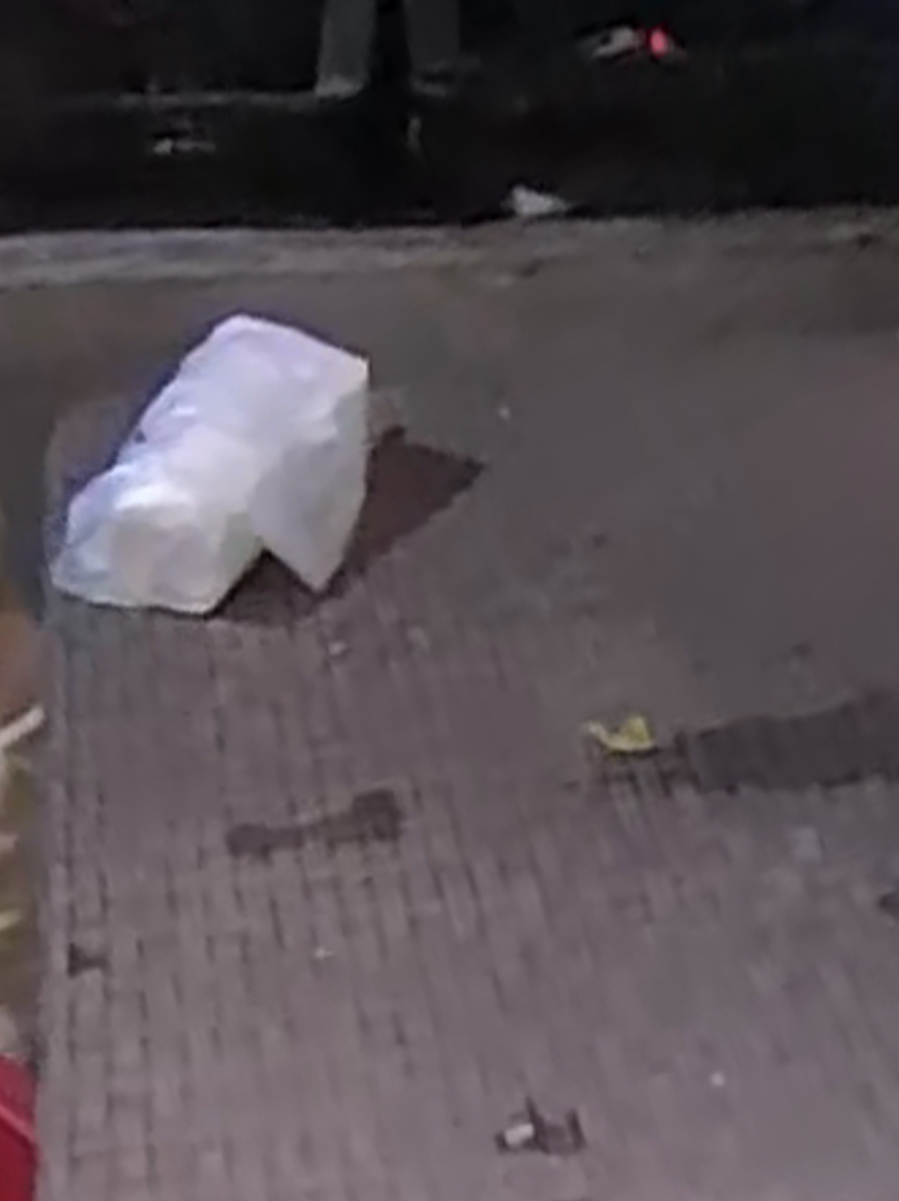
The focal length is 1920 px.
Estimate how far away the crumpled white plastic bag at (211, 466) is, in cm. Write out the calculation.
Edges: (71, 500), (365, 500)
Actual size ≈ 11.1 cm
Apparent size = 365 - 71 = 294 px
Distance from the camera = focal length · actual size / apparent size = 1920 · 11.1 / 294 = 72.5 cm
